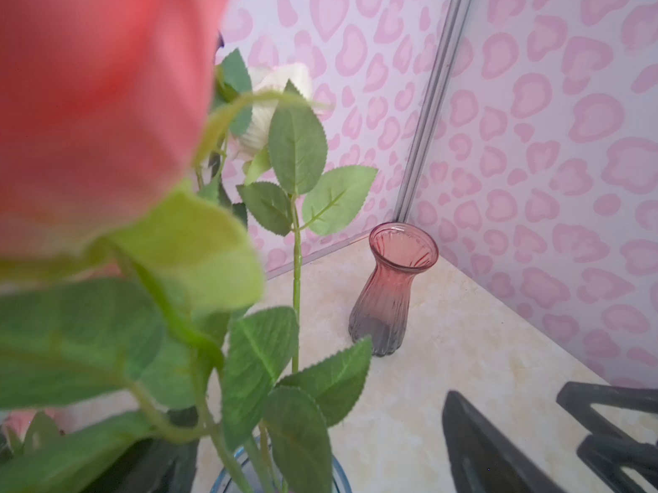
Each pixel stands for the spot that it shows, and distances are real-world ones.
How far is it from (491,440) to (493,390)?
516 mm

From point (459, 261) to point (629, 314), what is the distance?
32.0 cm

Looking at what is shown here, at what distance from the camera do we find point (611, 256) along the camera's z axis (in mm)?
521

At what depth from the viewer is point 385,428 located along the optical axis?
16.91 inches

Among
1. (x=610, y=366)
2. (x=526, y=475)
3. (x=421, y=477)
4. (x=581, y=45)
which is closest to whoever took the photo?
(x=526, y=475)

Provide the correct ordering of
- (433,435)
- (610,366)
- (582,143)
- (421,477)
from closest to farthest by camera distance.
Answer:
(421,477) → (433,435) → (582,143) → (610,366)

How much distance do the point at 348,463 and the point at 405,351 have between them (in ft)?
0.67

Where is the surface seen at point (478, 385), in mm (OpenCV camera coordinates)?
(255, 224, 493)

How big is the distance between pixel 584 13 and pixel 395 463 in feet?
2.29

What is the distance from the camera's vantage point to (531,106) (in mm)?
542

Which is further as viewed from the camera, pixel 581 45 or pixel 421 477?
pixel 581 45

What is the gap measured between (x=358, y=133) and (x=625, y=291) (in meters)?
0.56

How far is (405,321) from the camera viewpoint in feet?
1.58

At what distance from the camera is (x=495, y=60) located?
0.56 meters

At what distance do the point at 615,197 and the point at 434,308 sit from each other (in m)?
0.35

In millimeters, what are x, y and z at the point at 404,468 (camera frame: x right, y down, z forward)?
(103, 289, 396)

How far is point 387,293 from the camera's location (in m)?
0.43

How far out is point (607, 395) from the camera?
0.17 metres

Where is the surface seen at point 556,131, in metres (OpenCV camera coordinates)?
(0.413, -0.196, 0.527)

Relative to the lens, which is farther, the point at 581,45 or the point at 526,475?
the point at 581,45

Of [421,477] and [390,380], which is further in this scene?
[390,380]

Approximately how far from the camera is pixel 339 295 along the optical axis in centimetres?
61.1

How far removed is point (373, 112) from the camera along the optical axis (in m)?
0.60
